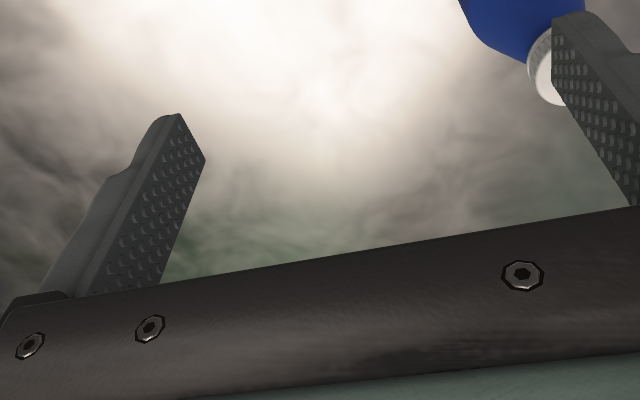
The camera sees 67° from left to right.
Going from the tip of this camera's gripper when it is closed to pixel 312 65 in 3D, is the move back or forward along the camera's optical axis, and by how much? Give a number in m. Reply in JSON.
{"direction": "forward", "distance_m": 0.141}

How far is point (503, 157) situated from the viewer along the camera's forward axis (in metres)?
0.327

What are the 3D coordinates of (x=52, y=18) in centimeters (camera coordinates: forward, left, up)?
(27.9, 15.4, 10.4)

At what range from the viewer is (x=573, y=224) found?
6.1 centimetres

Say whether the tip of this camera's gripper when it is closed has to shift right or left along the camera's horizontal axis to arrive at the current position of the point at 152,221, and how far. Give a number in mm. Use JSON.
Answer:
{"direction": "left", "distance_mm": 55}

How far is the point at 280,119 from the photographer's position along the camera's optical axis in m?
0.316

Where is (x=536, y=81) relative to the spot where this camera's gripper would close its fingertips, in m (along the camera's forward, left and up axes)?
(0.024, -0.065, 0.011)

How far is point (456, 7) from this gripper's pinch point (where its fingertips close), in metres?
0.150

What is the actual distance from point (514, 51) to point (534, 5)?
19 millimetres

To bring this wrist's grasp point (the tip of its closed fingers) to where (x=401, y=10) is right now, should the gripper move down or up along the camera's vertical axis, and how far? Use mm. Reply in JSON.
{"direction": "up", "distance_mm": 72}

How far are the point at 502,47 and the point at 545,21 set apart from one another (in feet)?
0.095

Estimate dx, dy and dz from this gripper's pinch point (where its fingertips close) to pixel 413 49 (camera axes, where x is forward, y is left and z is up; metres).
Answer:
(0.132, -0.043, 0.055)

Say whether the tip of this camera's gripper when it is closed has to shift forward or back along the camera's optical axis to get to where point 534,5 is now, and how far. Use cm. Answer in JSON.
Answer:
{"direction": "forward", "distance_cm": 3.8}

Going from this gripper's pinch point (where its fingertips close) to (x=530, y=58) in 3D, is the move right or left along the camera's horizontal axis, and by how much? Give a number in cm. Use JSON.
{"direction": "right", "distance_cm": 6.6}

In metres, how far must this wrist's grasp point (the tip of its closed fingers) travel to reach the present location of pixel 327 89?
0.156

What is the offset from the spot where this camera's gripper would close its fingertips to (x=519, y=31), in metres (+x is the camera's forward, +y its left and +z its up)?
(0.042, -0.067, 0.035)

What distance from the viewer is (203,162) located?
16.5 centimetres

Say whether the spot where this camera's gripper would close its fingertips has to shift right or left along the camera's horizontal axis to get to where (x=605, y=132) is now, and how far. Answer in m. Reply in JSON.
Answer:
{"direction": "right", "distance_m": 0.052}

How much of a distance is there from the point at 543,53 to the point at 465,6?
0.076 m

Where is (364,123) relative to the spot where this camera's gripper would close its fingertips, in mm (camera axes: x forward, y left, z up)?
(166, -17, 18)
